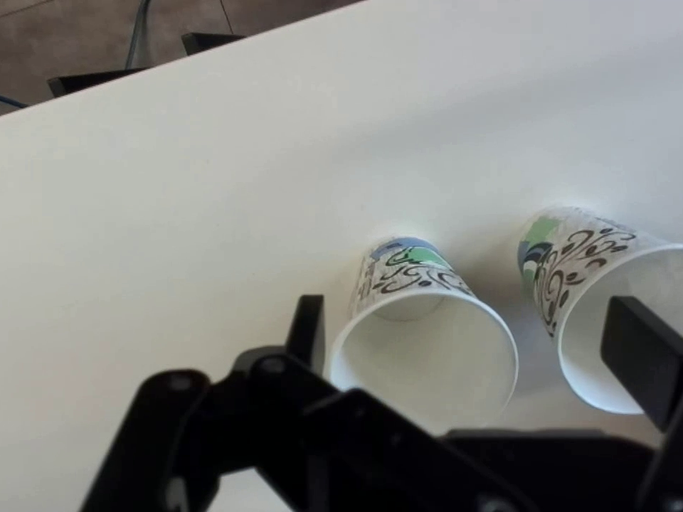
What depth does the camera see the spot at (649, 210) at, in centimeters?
It's roughly 32.1 centimeters from the lens.
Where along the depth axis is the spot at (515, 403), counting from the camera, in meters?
The camera is 0.378 meters from the spot at (515, 403).
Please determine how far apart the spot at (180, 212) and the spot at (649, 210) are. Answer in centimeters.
Approximately 29.4 centimeters.
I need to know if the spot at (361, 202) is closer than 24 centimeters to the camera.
nope
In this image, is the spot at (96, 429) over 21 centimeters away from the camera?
yep
